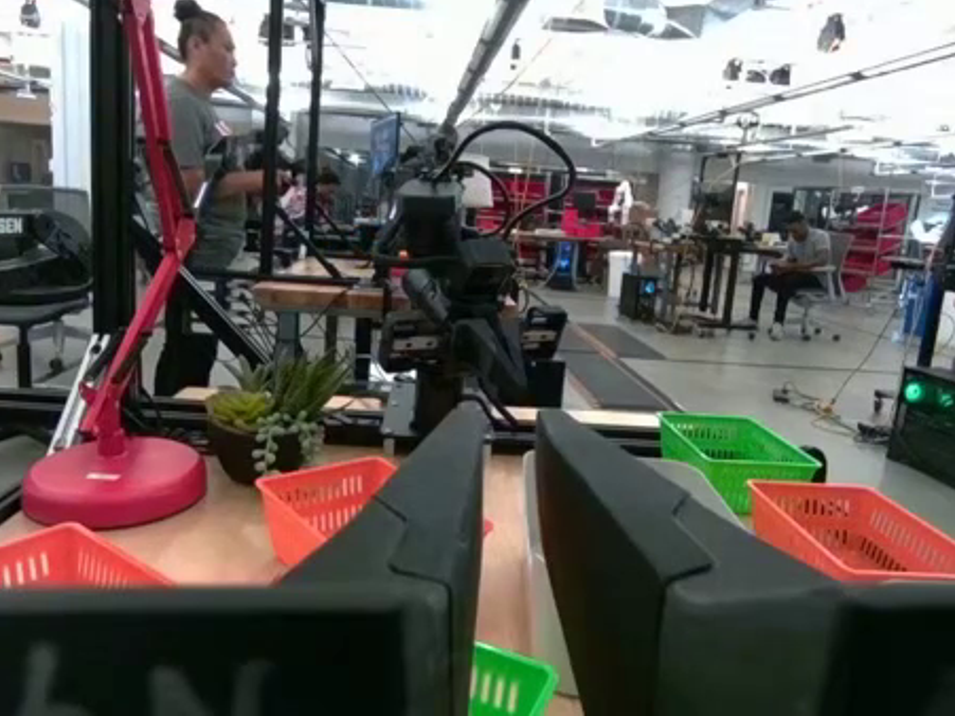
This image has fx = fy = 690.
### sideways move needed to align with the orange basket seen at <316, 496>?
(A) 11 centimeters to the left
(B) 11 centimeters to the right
(A) 11 centimeters to the left

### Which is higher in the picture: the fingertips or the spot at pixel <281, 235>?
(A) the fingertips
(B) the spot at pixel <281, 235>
(B) the spot at pixel <281, 235>

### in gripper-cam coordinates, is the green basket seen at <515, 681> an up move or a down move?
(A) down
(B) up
(A) down

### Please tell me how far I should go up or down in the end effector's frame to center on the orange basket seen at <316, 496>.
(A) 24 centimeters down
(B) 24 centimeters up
(A) 24 centimeters down

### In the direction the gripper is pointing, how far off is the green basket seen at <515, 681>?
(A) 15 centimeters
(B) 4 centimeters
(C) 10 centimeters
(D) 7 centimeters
(A) 15 centimeters

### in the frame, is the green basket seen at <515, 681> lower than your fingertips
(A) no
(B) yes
(B) yes

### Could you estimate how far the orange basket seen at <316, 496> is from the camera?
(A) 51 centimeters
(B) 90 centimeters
(A) 51 centimeters

